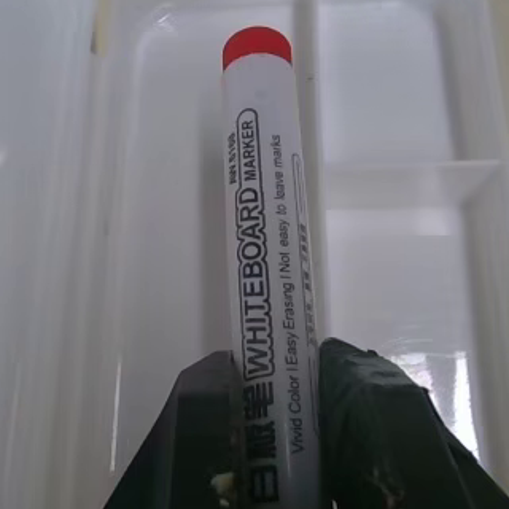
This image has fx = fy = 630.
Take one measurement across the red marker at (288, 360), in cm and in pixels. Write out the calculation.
Actual size ≈ 1.2 cm
Endpoints: (237, 363), (317, 359)
Size in the image = sqrt((317 - 237)^2 + (363 - 359)^2) = 80 px
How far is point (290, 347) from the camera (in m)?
0.092
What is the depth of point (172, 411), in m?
0.077
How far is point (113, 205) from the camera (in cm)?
14.9
